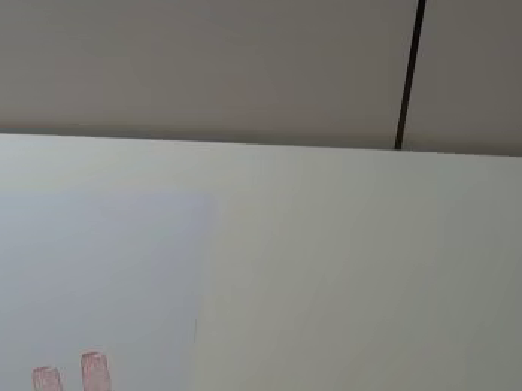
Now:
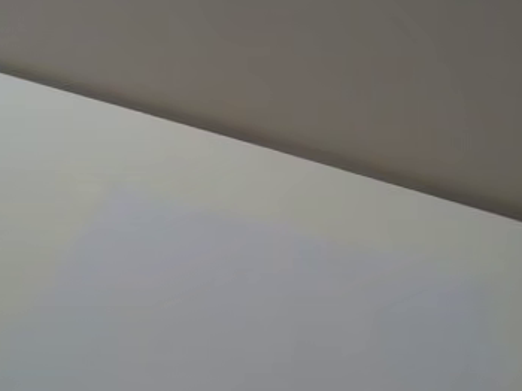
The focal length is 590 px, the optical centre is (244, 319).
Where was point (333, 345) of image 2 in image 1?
[79, 265]
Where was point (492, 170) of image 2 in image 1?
[200, 111]
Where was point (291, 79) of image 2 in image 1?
[26, 77]
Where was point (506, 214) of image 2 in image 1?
[225, 143]
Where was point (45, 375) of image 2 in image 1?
out of view
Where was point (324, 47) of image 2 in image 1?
[38, 44]
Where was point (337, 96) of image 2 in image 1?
[65, 81]
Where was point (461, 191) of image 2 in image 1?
[186, 134]
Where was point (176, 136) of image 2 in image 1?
out of view
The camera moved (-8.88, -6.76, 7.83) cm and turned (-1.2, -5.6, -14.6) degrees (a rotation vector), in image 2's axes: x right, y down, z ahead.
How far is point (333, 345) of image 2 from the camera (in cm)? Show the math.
Same point in image 1: (79, 265)
Lens distortion: small
Without the rotation = (79, 265) rotated by (1.2, 5.6, 14.6) degrees = (159, 222)
Parallax in x = 159 − 333 = -174 px
Pixels from centre = 159 − 244 = -85 px
Depth = (focal length × move right − pixels from centre × move ahead) / parallax = (590 × (-8.88) − (-85) × 7.83) / (-174) = (-5239.2 − (-665.55)) / (-174) = -4573.65 / (-174) = 26.3 cm
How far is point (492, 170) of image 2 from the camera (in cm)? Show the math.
Same point in image 1: (200, 111)
Lens distortion: small
Without the rotation = (200, 111) rotated by (1.2, 5.6, 14.6) degrees = (313, 100)
Parallax in x = 313 − 492 = -179 px
Pixels from centre = 313 − 244 = 69 px
Depth = (focal length × move right − pixels from centre × move ahead) / parallax = (590 × (-8.88) − 69 × 7.83) / (-179) = (-5239.2 − 540.27) / (-179) = -5779.47 / (-179) = 32.3 cm
